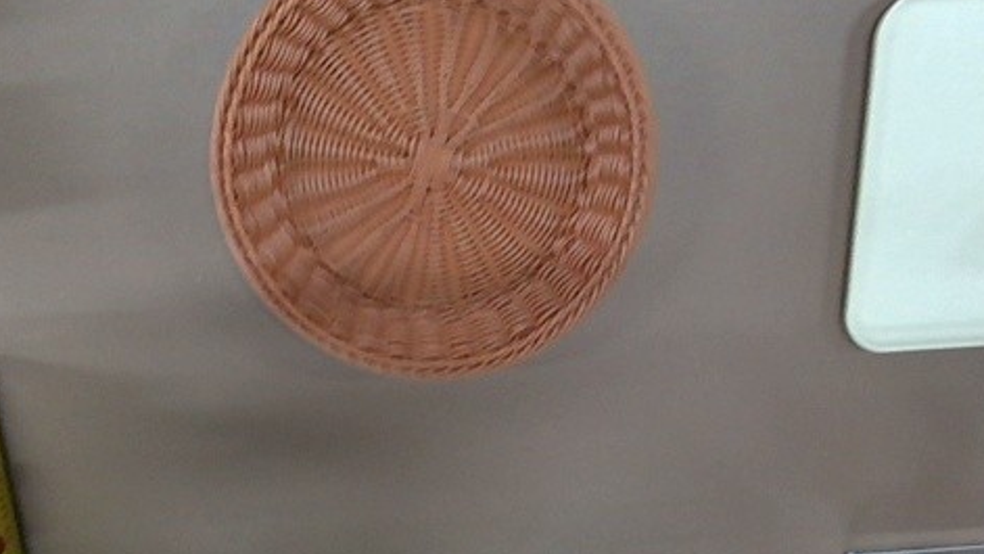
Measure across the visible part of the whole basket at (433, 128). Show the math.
Actual size ≈ 28.9 cm
Edges: (214, 151), (654, 151)
Size in pixels = 654 − 214 = 440 px
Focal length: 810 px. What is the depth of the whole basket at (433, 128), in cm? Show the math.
Distance = focal length × actual size ÷ size in pixels = 810 × 28.9 ÷ 440 = 53.2 cm
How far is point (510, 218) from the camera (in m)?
0.589
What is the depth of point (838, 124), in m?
0.590
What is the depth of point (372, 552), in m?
0.682
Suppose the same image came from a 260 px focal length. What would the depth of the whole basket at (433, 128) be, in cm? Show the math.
Distance = focal length × actual size ÷ size in pixels = 260 × 28.9 ÷ 440 = 17.1 cm
